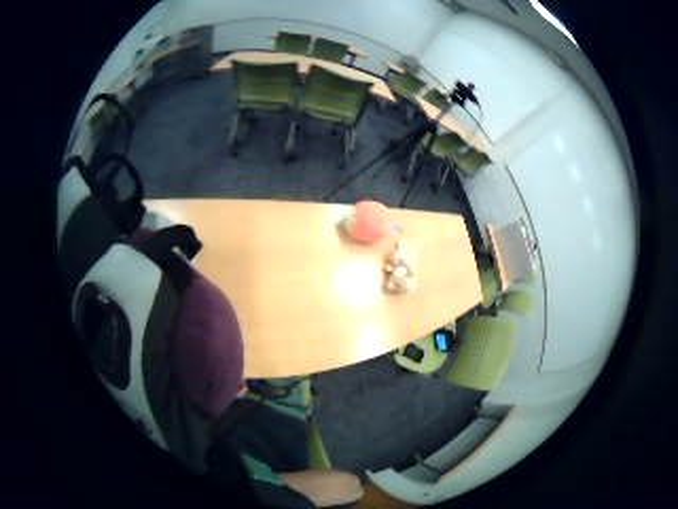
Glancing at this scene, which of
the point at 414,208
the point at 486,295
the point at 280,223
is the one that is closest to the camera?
the point at 280,223

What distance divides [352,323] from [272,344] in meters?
0.21

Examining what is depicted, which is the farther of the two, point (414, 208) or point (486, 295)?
point (414, 208)

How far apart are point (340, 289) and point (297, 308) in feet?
0.40

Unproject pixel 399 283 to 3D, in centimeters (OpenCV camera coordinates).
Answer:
(15.9, 11.1, 44.0)

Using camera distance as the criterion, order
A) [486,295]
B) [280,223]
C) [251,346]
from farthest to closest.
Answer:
[486,295] → [280,223] → [251,346]

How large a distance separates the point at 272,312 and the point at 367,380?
1311 mm

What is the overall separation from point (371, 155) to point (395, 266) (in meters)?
1.62

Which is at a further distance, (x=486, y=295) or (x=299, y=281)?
(x=486, y=295)

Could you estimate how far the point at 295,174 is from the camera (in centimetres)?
126.5

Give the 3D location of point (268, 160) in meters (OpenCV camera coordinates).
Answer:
(-0.673, -0.750, 1.227)

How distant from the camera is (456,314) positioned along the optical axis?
0.55 metres

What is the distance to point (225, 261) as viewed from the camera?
1.088ft

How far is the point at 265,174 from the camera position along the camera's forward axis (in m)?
1.18

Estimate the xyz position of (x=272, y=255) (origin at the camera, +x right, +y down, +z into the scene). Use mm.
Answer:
(-180, 27, 380)

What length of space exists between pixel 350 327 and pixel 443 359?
935 millimetres

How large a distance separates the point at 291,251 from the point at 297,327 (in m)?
0.19

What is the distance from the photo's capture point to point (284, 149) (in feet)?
4.24

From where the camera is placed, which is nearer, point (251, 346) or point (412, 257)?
point (251, 346)

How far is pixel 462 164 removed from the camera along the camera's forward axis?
1694 millimetres

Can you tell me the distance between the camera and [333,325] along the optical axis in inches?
15.16

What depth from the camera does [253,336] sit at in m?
0.31

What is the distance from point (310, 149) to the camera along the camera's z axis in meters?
1.41
